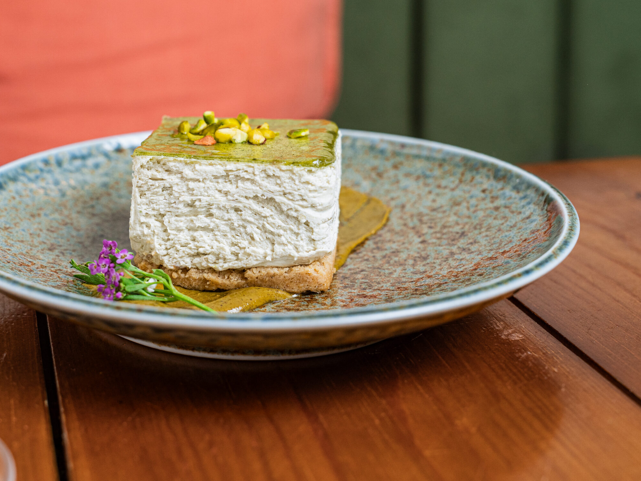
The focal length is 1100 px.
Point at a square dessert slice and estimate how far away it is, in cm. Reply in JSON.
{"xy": [238, 207], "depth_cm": 36.9}
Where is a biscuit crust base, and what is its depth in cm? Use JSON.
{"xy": [251, 275], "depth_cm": 37.4}
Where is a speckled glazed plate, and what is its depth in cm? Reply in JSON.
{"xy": [366, 302], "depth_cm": 33.6}
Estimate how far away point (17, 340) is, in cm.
32.2
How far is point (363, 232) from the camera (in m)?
0.39
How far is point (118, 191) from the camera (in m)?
0.42
